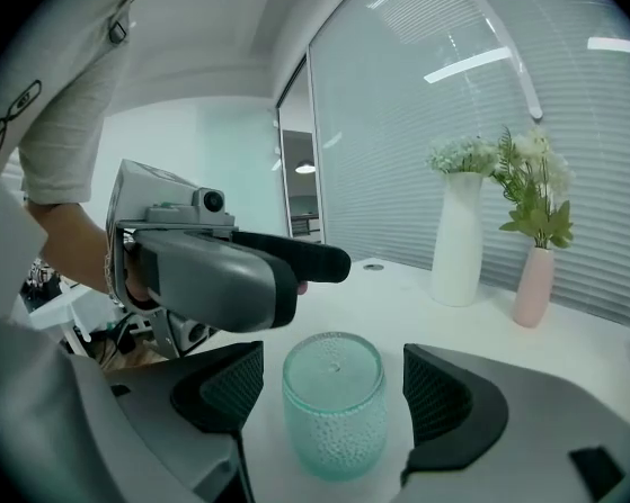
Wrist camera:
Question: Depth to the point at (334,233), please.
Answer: About 112.8 cm from the camera.

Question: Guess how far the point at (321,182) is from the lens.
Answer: I'd say 115.8 cm.

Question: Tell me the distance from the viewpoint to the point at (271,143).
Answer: Roughly 185.7 cm from the viewpoint.

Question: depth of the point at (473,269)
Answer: Its depth is about 22.4 cm.

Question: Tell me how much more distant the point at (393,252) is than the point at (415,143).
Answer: By about 19.4 cm.

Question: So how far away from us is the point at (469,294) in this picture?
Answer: Looks like 23.4 cm.

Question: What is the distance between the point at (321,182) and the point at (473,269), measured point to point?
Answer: Roughly 109.1 cm.

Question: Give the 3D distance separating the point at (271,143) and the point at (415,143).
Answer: Roughly 185.6 cm.

